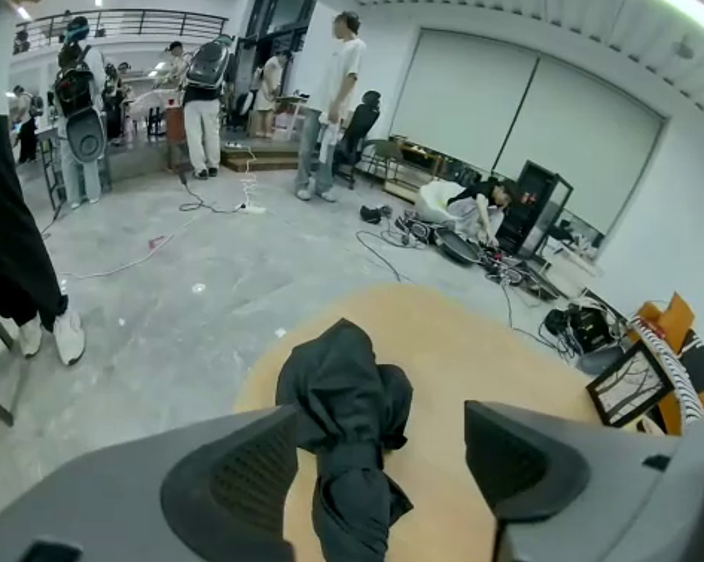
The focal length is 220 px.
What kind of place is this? A large indoor workspace
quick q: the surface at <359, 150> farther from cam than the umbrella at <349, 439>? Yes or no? Yes
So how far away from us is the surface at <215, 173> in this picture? In this image, the depth of the surface at <215, 173> is roughly 2.1 m.
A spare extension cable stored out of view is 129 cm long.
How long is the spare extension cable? 129 cm
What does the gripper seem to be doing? Reaching to grasp a folded black item
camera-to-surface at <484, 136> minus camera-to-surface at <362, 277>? The range offset of the surface at <484, 136> beyond the surface at <362, 277> is 1.1 m.
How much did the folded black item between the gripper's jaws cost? Can't tell from the photo
